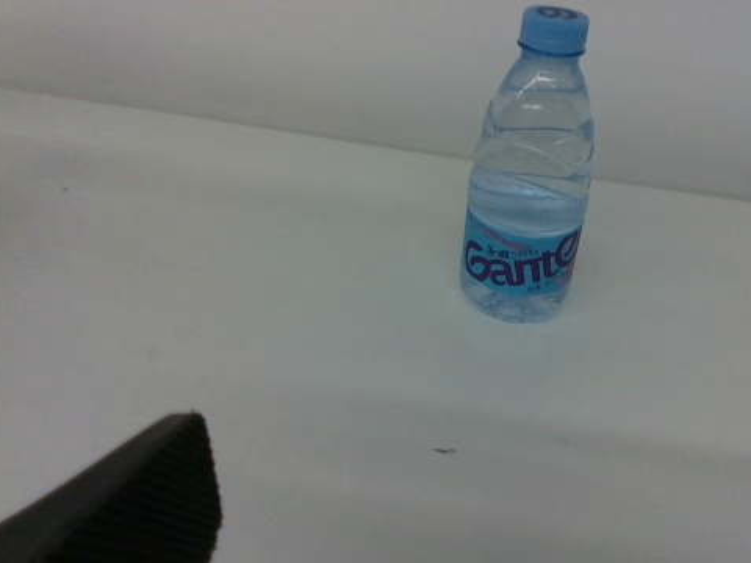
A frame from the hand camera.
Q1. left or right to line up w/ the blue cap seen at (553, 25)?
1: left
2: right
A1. 2

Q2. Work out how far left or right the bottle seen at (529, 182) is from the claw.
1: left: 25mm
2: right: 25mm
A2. 2

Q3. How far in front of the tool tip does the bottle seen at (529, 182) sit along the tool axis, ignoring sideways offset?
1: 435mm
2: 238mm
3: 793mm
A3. 2

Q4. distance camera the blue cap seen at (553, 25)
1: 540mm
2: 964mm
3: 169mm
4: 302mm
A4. 4

